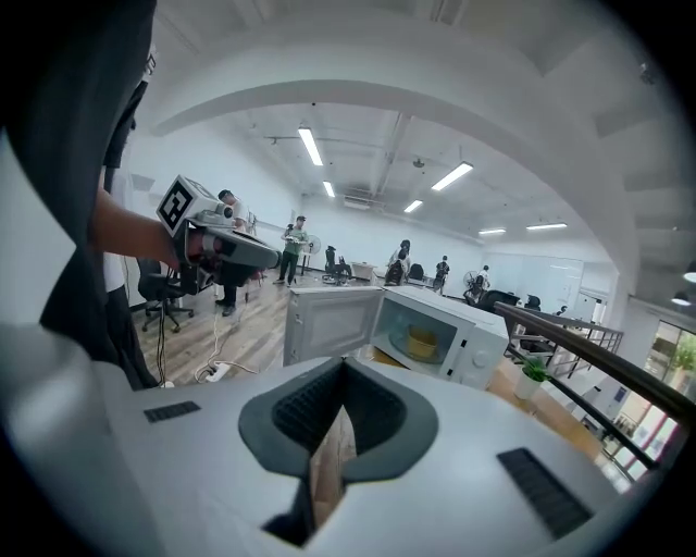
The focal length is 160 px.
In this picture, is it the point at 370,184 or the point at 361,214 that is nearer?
the point at 370,184

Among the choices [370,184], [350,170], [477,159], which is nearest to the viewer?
[477,159]

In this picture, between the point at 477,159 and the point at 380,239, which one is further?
the point at 380,239

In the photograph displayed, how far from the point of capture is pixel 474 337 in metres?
0.362

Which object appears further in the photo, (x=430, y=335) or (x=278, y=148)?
(x=278, y=148)

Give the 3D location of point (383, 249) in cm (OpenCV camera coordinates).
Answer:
(125.8, -98.1, 588.1)

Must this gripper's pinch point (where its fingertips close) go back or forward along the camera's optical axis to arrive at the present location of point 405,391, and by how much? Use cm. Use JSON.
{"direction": "back", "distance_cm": 3.9}

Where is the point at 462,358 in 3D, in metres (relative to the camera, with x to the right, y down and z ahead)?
(0.329, 0.237, 0.391)

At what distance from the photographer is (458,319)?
0.423m

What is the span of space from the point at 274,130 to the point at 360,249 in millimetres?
4408

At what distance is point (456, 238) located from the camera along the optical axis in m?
5.653

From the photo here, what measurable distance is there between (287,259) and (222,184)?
2160mm

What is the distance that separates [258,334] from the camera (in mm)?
1775

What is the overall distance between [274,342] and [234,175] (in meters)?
3.285

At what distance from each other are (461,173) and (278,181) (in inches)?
178.59

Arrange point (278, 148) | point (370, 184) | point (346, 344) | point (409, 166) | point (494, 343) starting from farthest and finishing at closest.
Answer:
1. point (370, 184)
2. point (409, 166)
3. point (278, 148)
4. point (346, 344)
5. point (494, 343)

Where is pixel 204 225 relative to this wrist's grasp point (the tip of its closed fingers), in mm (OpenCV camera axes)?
(-206, -128, 85)

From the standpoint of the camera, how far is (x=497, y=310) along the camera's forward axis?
92.8 cm

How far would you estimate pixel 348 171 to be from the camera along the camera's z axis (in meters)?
4.337

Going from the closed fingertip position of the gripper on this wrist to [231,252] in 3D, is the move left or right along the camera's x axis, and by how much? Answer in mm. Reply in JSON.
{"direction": "left", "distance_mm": 158}

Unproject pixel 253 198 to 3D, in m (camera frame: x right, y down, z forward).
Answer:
(-2.288, -1.881, 3.427)

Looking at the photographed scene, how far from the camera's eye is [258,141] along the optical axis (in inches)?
108.16

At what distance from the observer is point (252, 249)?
20.5cm

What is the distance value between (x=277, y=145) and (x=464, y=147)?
13.021 feet

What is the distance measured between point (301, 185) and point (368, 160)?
282.2 centimetres

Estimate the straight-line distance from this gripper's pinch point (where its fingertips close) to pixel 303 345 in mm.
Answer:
361

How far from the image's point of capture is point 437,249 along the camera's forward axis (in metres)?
5.720
